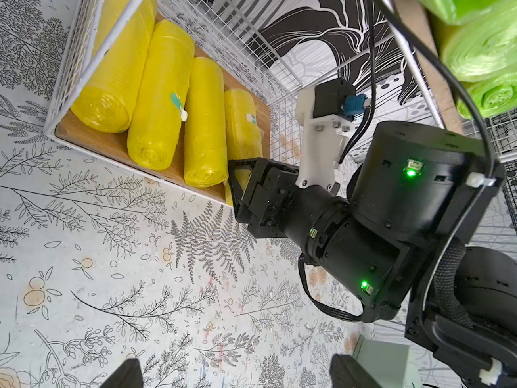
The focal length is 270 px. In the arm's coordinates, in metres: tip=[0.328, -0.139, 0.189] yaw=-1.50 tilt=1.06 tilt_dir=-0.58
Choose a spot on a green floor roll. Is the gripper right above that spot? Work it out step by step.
Green floor roll: at (484, 46)
Spot straight below the gripper: (68, 334)
Error right in the picture ≈ 0.089 m
Error up in the picture ≈ 0.138 m
Picture right, in the arm's axes = (cos(yaw), sin(yaw)) = (cos(-1.50), sin(-1.50)) = (0.071, -0.997)
Picture up, in the arm's axes = (-sin(yaw), cos(yaw)) = (0.997, 0.071)
Move = error right × picture right + error up × picture up = 0.089 × (0.071, -0.997) + 0.138 × (0.997, 0.071) = (0.144, -0.079) m
Goal = tip + move = (0.328, -0.139) + (0.144, -0.079) = (0.472, -0.218) m
Distance to move = √(0.144² + (-0.079)²) = 0.164 m
Lined up (within 0.02 m)? 0.164 ≥ 0.02, so no
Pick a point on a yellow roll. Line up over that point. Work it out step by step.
Yellow roll: at (156, 119)
Spot straight below the gripper: (68, 334)
Error right in the picture ≈ 0.026 m
Error up in the picture ≈ 0.167 m
Picture right, in the arm's axes = (cos(yaw), sin(yaw)) = (cos(-1.50), sin(-1.50)) = (0.071, -0.997)
Picture up, in the arm's axes = (-sin(yaw), cos(yaw)) = (0.997, 0.071)
Move = error right × picture right + error up × picture up = 0.026 × (0.071, -0.997) + 0.167 × (0.997, 0.071) = (0.168, -0.014) m
Goal = tip + move = (0.328, -0.139) + (0.168, -0.014) = (0.496, -0.153) m
Distance to move = √(0.168² + (-0.014)²) = 0.169 m
Lined up before moving (within 0.02 m)? 0.169 ≥ 0.02, so no
